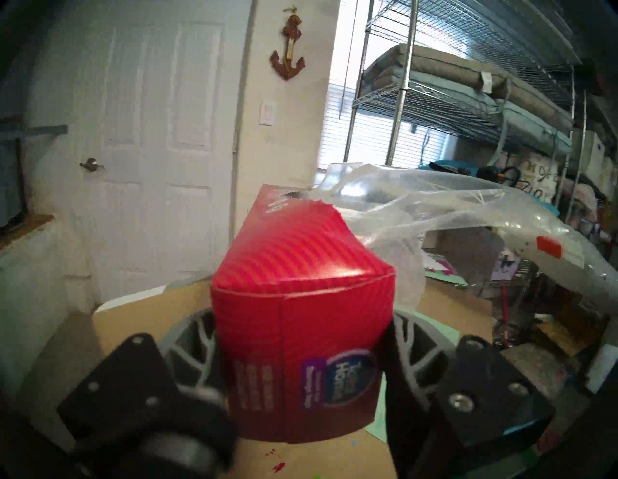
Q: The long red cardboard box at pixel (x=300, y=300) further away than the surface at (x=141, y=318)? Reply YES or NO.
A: NO
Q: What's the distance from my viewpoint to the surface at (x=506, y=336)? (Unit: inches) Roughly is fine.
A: I'd say 57 inches.
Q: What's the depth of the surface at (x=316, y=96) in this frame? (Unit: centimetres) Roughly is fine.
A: 112 centimetres from the camera.
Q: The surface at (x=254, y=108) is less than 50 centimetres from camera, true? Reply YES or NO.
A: NO
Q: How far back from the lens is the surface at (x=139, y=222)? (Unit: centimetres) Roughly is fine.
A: Maybe 121 centimetres.
